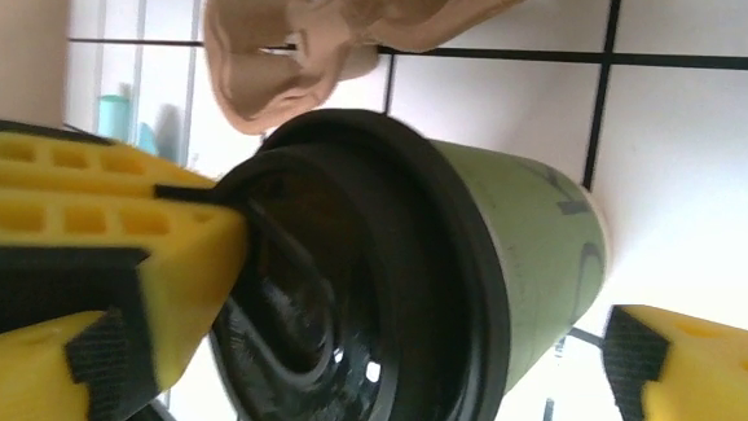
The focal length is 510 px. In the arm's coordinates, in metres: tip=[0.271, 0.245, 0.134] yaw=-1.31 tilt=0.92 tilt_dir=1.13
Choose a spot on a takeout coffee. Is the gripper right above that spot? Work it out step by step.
Takeout coffee: at (520, 233)
Going straight down, the gripper lands at: (373, 332)
Offset right in the image ≈ 0.009 m
Offset up in the image ≈ 0.015 m
Image right, in the arm's axes = (cos(yaw), sin(yaw)) = (cos(-1.31), sin(-1.31)) = (0.258, -0.966)
Image up, in the arm's axes = (-sin(yaw), cos(yaw)) = (0.966, 0.258)
Move = offset right * image right + offset up * image up = 0.009 * (0.258, -0.966) + 0.015 * (0.966, 0.258) = (0.017, -0.005) m
Goal = tip + move = (0.271, 0.245) + (0.017, -0.005) = (0.288, 0.240) m
Length of the move = sqrt(0.017^2 + (-0.005)^2) = 0.018 m
Lined up (within 0.02 m)? 0.018 < 0.02, so yes
